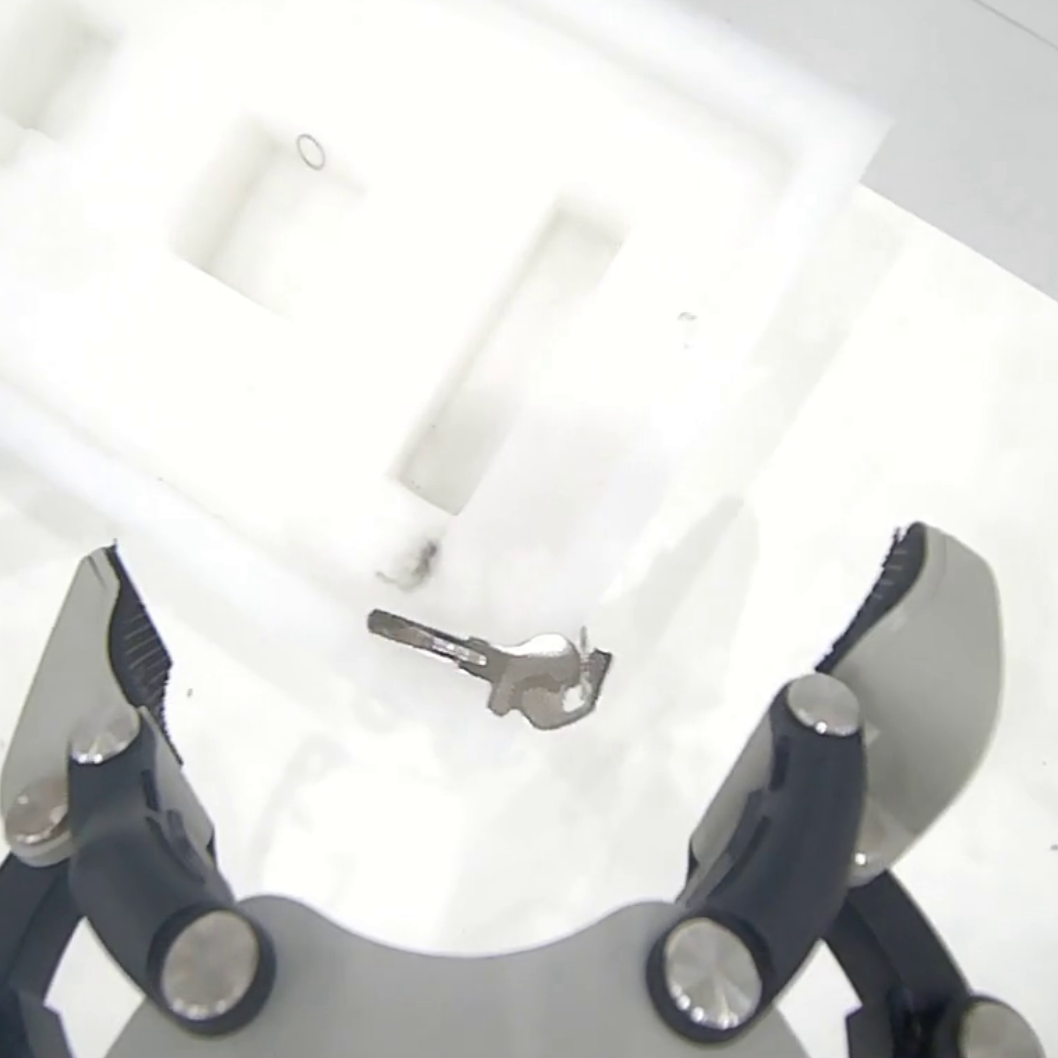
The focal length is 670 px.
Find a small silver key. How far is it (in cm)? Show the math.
Position in the image: (547, 678)
Edges: (368, 625), (593, 695)
Apparent size = sqrt((593 - 368)^2 + (695 - 625)^2) = 236 px
Actual size ≈ 6.2 cm
Depth = focal length * actual size / apparent size = 670 * 6.2 / 236 = 17.6 cm
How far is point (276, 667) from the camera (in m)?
0.232
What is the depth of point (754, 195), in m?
0.177
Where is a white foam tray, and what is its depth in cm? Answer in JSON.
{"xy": [343, 229], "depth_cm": 20.5}
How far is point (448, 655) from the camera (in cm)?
17.9
